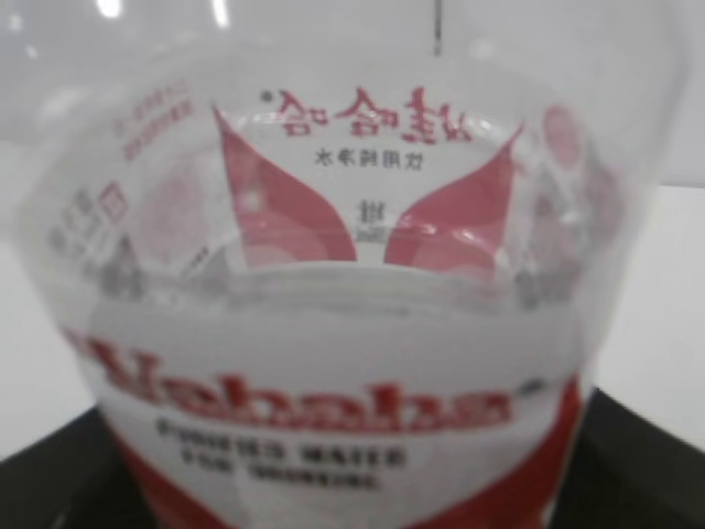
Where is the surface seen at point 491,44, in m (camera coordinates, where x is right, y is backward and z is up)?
(0.078, -0.312, 0.115)

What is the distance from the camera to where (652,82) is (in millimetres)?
301

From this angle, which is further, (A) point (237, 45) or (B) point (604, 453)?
(A) point (237, 45)

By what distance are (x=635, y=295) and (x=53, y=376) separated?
0.257 meters

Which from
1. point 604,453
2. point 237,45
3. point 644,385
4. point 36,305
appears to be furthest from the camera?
point 237,45

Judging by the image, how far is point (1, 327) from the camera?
0.259 m

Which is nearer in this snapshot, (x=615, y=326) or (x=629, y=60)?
(x=615, y=326)

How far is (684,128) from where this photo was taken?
0.309 metres

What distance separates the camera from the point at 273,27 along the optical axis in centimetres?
33.9

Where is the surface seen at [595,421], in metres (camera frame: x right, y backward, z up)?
(0.034, -0.077, -0.025)

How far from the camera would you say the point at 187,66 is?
360 mm

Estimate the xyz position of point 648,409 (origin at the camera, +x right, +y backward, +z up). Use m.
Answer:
(0.106, -0.197, -0.060)

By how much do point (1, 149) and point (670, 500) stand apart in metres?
0.487

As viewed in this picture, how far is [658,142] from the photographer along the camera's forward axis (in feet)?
1.037

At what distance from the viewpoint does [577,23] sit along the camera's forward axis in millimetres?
294

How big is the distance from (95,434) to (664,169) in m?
0.339

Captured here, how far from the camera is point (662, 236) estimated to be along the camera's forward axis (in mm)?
280

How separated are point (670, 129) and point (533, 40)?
94 millimetres

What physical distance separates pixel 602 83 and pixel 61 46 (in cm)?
35.3

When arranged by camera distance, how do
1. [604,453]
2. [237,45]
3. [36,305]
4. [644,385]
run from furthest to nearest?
[237,45] → [36,305] → [644,385] → [604,453]

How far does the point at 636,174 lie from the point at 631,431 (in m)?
0.284

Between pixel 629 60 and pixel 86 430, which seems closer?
pixel 86 430

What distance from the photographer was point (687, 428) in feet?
0.623
